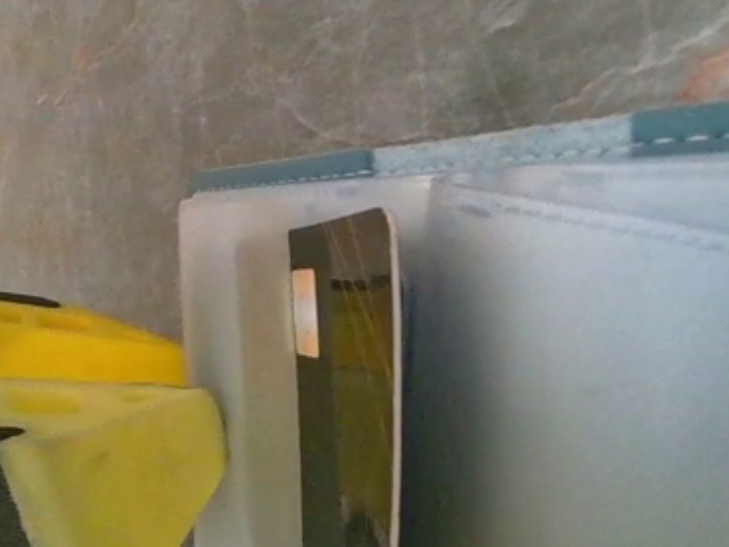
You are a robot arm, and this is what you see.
### Work out how far the spot at pixel (413, 415) is from the camera's viewpoint.
A: 0.176 m
B: 0.054 m
C: 0.030 m
D: 0.097 m
D: 0.097 m

### So how far away from us is the spot at pixel (467, 275) in this picture?
A: 0.035 m
B: 0.056 m
C: 0.090 m
C: 0.090 m

### Of the spot at pixel (619, 259) and the spot at pixel (332, 0), which sits deeper in the scene?
A: the spot at pixel (332, 0)
B: the spot at pixel (619, 259)
A: the spot at pixel (332, 0)

### Say how much deeper the spot at pixel (161, 390) sits than the spot at pixel (617, 544).
A: 0.050 m
B: 0.097 m
C: 0.026 m
A: 0.050 m

### How far does the camera sit from the spot at pixel (370, 42)?
A: 0.111 m
B: 0.379 m
C: 0.205 m
D: 0.699 m
A: 0.111 m

### Can you measure the spot at pixel (370, 42) to the spot at pixel (617, 544)?
A: 0.035 m
B: 0.157 m
C: 0.074 m
C: 0.074 m

